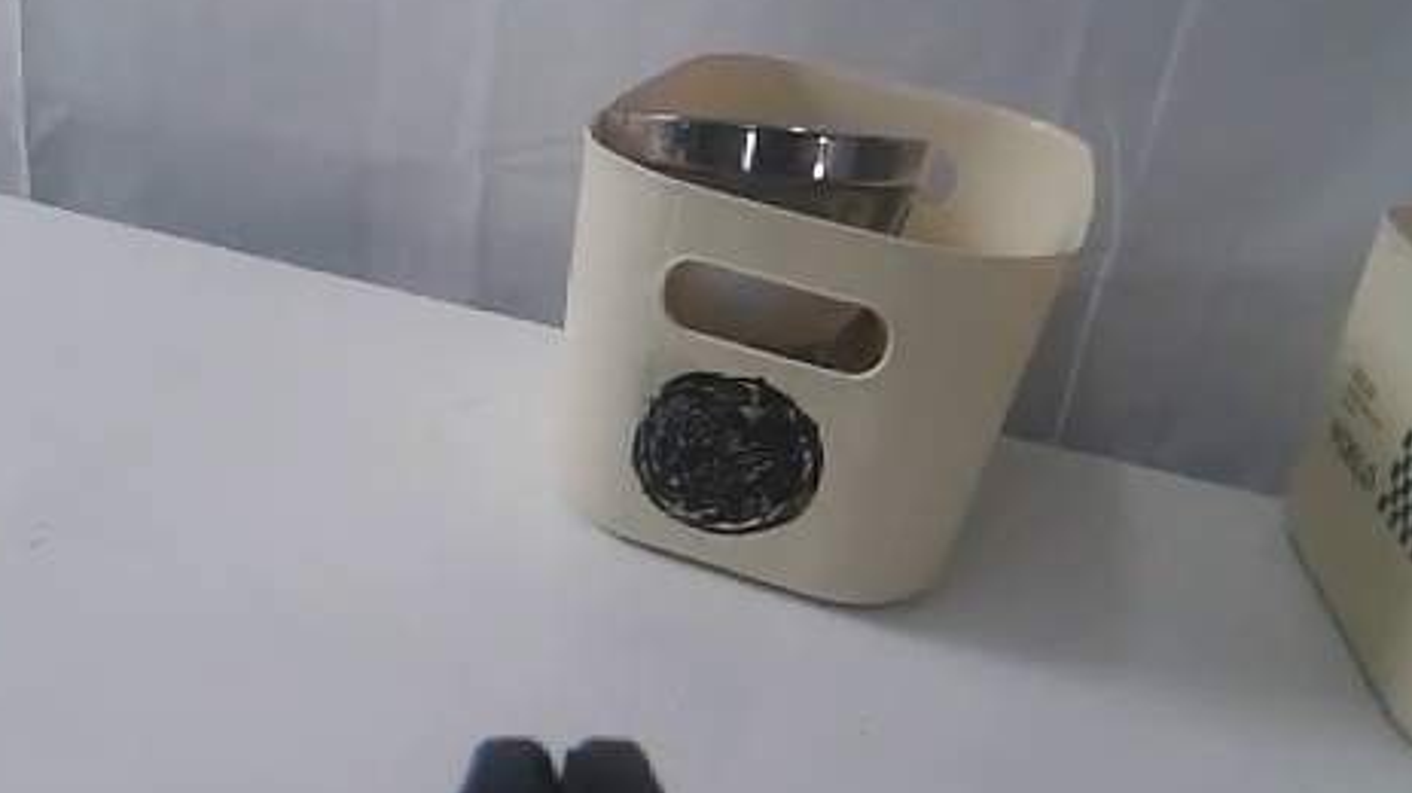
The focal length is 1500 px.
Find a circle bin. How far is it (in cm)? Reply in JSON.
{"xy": [818, 330], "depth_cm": 49.9}
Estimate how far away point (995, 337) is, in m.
0.481
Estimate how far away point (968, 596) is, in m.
0.572
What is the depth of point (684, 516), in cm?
53.8
